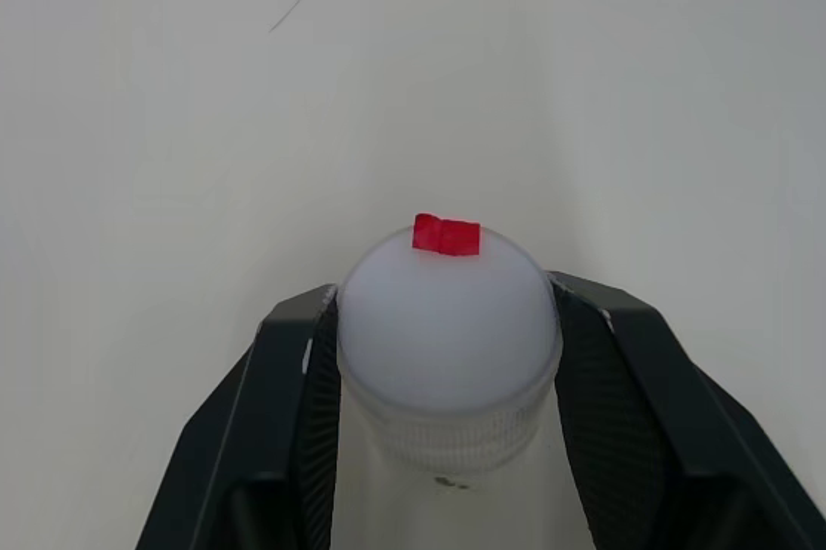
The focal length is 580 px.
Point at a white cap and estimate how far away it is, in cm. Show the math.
Pixel: (447, 319)
Edges: (449, 255), (449, 414)
Span in pixels = 414 − 255 = 159 px
Physical span ≈ 2.4 cm
Depth = focal length × physical span / span in pixels = 580 × 2.4 / 159 = 8.8 cm
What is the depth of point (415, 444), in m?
0.083
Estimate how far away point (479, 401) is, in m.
0.078
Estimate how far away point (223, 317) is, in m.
0.123
